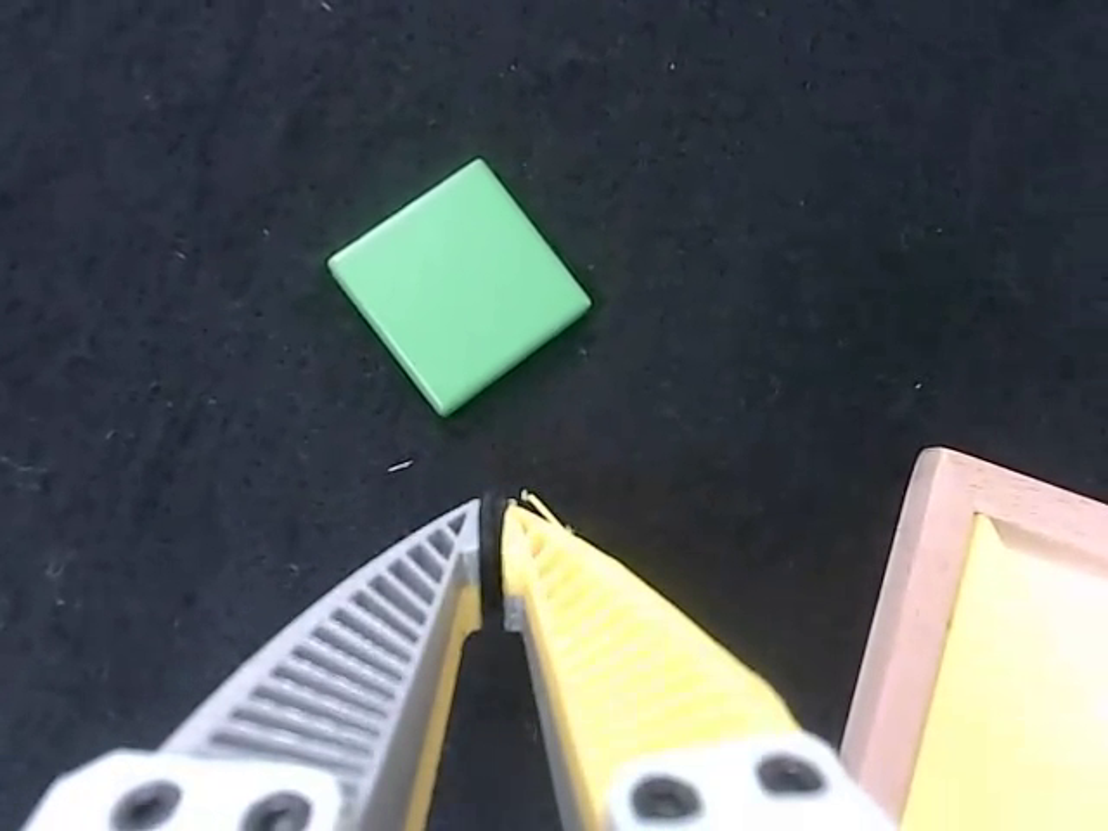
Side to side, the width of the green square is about 0.035 m.
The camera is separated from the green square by 0.144 m.
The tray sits 0.148 m from the camera.
